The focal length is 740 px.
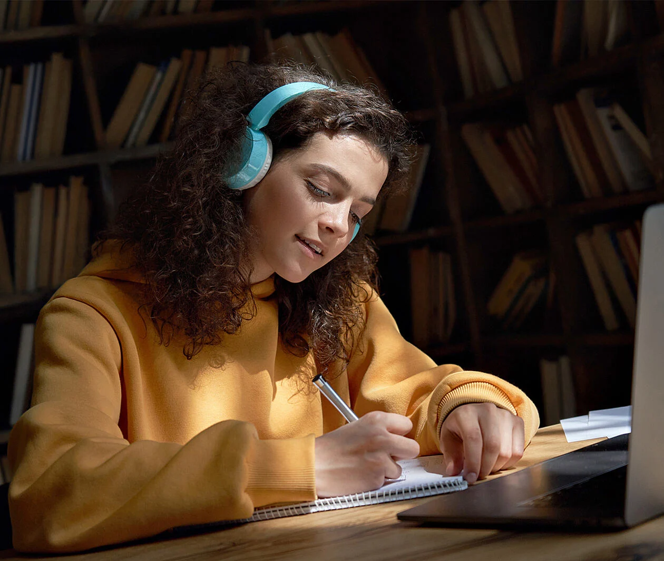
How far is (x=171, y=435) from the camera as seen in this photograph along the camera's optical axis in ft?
4.15

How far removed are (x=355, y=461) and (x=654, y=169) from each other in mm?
1749

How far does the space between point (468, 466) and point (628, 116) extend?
72.3 inches

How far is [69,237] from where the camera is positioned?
8.50 ft

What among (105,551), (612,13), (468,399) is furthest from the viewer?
(612,13)

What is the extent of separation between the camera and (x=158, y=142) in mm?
2756

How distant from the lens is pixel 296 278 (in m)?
1.33

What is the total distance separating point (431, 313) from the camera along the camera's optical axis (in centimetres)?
304

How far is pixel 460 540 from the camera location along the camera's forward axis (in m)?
0.70

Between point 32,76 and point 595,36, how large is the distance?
190 centimetres

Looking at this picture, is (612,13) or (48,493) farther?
(612,13)

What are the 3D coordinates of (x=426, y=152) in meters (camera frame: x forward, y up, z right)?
(2.96, 0.51, 0.37)

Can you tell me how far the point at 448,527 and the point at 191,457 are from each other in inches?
11.5

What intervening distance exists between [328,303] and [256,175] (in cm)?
33

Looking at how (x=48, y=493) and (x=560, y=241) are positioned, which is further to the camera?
(x=560, y=241)

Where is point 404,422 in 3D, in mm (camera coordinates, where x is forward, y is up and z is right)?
(985, -188, 97)

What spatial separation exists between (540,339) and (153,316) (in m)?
1.92

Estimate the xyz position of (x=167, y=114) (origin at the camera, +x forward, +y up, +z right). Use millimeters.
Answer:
(2707, 604, -597)

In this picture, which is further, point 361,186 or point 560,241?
point 560,241

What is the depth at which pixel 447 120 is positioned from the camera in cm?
298

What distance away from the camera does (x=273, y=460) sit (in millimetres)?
885

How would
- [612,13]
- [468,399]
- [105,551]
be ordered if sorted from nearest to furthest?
1. [105,551]
2. [468,399]
3. [612,13]

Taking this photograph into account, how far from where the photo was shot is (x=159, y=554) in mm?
782
